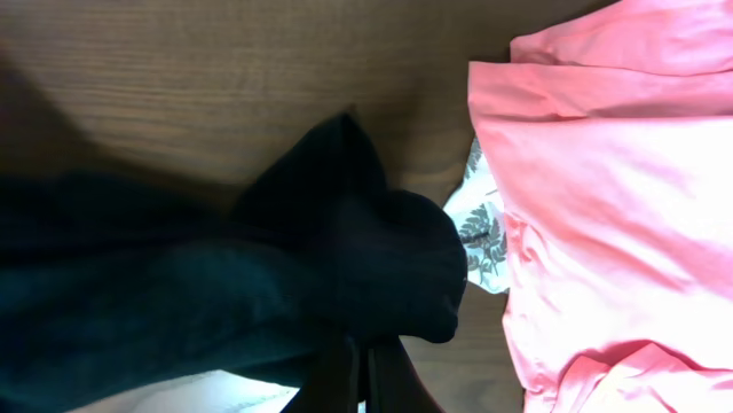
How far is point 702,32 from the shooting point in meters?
0.314

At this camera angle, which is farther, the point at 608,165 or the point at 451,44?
the point at 451,44

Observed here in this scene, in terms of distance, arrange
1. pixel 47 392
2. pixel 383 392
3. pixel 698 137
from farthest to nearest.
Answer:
1. pixel 698 137
2. pixel 47 392
3. pixel 383 392

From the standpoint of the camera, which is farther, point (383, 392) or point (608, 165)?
point (608, 165)

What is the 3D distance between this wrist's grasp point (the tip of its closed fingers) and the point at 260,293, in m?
0.169

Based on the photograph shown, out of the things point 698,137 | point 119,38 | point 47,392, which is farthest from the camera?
point 119,38

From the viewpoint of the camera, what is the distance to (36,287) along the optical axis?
267 mm

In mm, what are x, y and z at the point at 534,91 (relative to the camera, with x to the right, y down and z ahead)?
(144, -95, 310)

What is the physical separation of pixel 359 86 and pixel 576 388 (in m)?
0.335

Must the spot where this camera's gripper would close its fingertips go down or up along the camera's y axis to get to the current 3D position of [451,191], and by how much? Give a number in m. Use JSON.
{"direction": "up", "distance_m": 0.048}

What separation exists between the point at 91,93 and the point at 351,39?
0.808 ft

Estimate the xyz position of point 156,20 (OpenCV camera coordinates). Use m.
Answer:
(-0.190, -0.170, 0.339)

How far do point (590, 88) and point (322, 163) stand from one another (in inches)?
9.22

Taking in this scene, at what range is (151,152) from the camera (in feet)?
1.128

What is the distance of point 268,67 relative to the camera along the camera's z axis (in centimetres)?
34.0

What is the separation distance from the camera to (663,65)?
315 mm

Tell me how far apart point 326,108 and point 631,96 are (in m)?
0.261

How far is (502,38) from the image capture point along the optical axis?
0.336 meters

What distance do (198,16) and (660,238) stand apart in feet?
1.456

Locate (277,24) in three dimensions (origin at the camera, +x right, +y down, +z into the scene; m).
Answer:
(-0.078, -0.164, 0.338)

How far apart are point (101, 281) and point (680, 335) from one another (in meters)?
0.458

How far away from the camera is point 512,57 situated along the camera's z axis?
1.084ft

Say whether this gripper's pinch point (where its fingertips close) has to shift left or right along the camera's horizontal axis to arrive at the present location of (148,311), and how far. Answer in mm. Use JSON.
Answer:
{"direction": "left", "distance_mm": 154}

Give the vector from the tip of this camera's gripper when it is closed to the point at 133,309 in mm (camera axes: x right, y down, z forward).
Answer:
(-166, 41, 172)

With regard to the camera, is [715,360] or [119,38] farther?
[119,38]

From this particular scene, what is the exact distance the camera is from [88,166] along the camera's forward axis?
1.129ft

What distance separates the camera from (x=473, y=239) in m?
0.333
